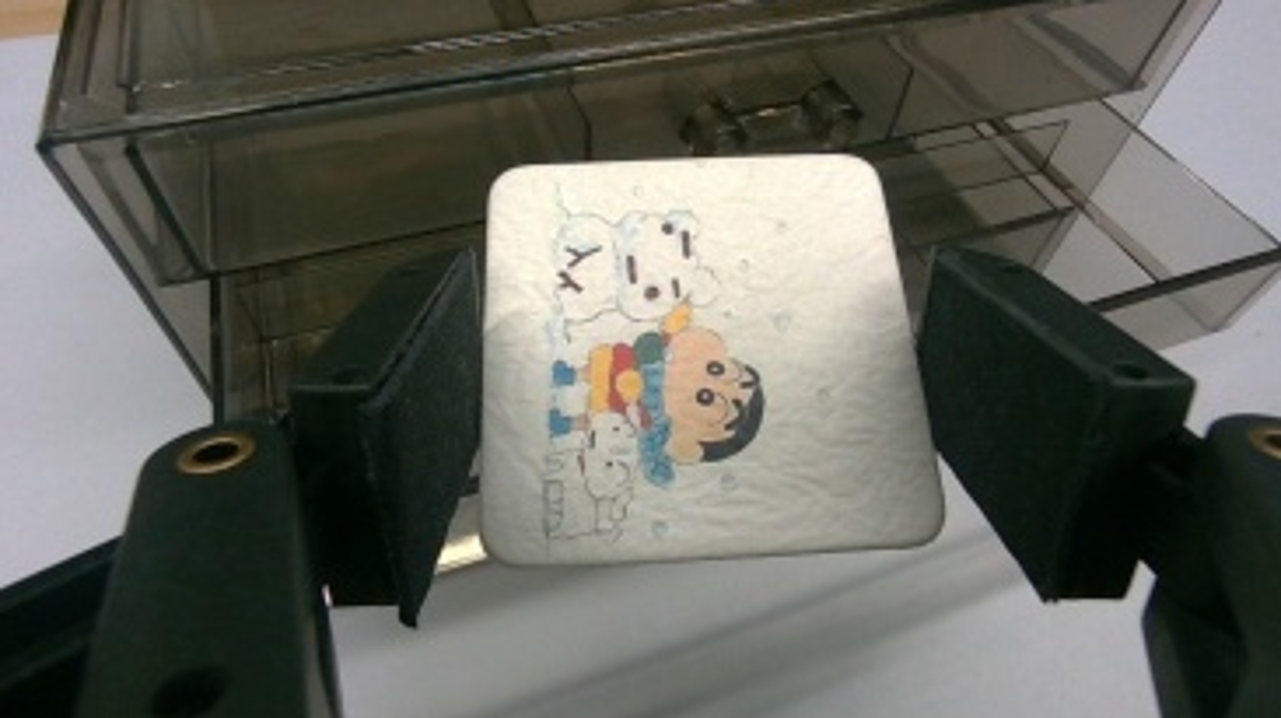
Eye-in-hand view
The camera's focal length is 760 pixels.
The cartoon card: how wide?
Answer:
about 2.2 in
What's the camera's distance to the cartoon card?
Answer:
about 3.7 in
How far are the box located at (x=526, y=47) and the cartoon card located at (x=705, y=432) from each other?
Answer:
about 3.0 in
